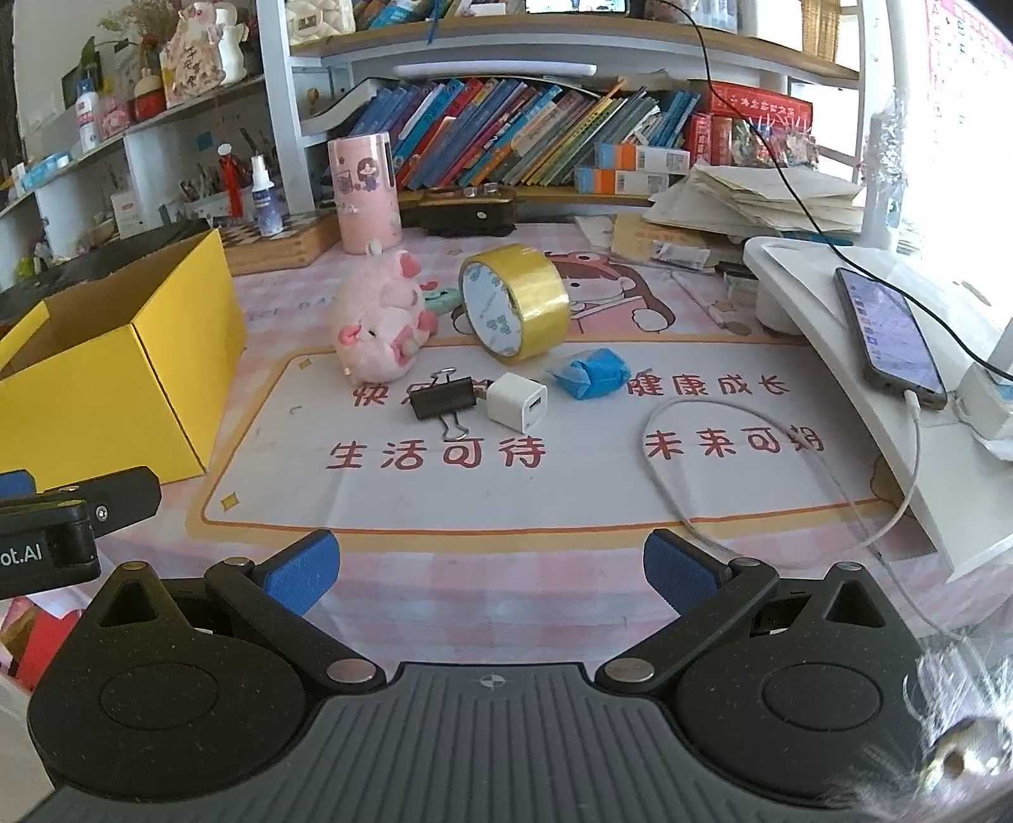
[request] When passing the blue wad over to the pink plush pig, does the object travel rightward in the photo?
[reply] No.
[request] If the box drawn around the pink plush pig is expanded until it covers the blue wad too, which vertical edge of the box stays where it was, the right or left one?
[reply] Left.
